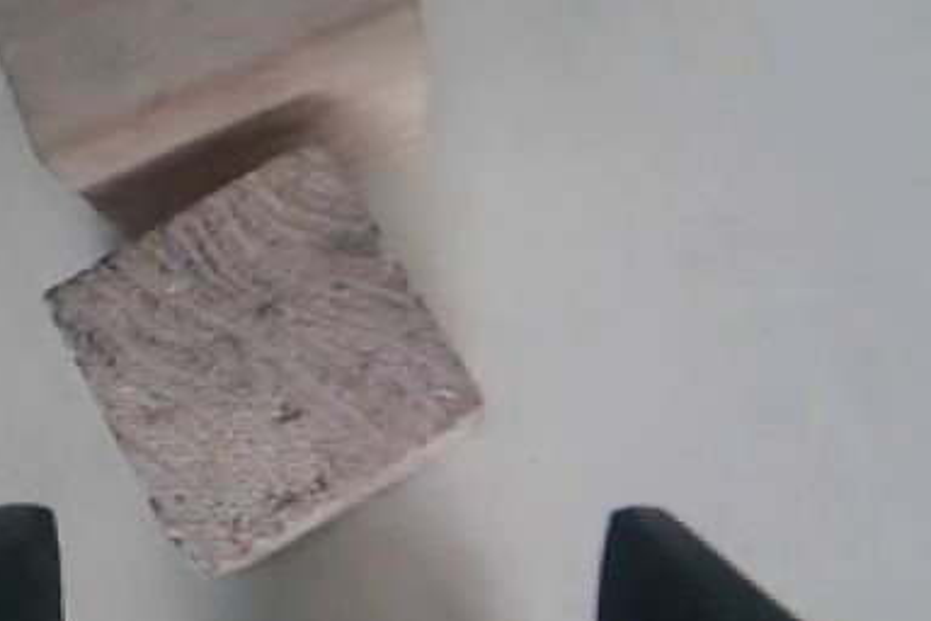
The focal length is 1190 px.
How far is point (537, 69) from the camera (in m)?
0.230
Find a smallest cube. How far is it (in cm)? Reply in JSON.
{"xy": [272, 374], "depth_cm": 17.4}
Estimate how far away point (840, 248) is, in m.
0.217
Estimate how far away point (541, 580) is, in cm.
21.1
